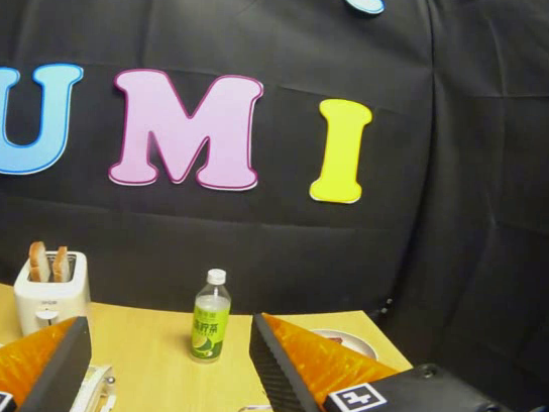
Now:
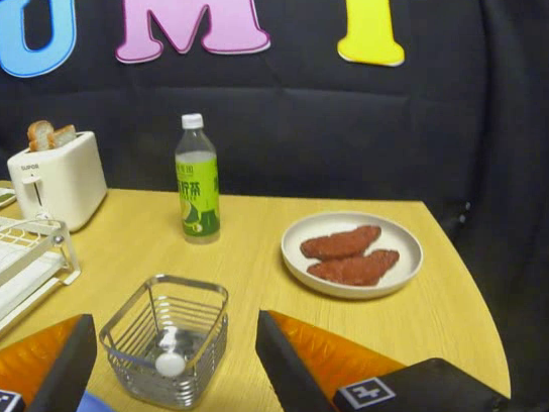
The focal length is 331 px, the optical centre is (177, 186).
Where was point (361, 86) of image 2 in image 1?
[321, 221]
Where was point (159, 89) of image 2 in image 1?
[148, 215]
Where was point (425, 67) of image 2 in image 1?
[374, 200]
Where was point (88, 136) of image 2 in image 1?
[82, 260]
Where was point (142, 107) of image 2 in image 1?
[127, 229]
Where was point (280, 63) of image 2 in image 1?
[258, 196]
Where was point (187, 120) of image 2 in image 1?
[212, 276]
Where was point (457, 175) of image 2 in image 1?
[384, 280]
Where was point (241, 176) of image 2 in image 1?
hidden
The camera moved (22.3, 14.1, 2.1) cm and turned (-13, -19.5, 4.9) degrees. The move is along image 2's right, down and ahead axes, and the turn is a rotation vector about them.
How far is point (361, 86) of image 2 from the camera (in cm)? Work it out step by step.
In image 1: (321, 221)
Lens distortion: too large to triangulate
Depth ≈ 60.2 cm
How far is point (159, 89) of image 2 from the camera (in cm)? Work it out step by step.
In image 1: (148, 215)
Lens distortion: too large to triangulate
Depth ≈ 70.6 cm
